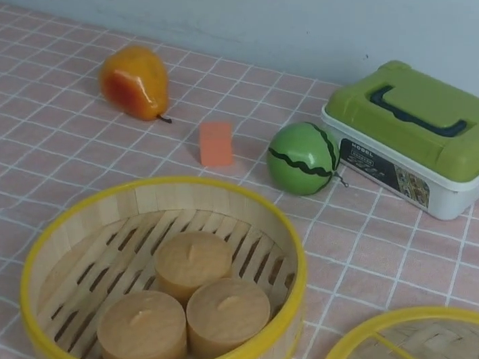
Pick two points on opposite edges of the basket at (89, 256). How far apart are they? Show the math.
Real span ≈ 21.1 cm
Edge pixels: (20, 305), (303, 305)
Span in pixels = 303 - 20 = 283 px
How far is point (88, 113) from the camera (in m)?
0.784
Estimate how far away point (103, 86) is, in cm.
74.3
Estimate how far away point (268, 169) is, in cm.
69.1
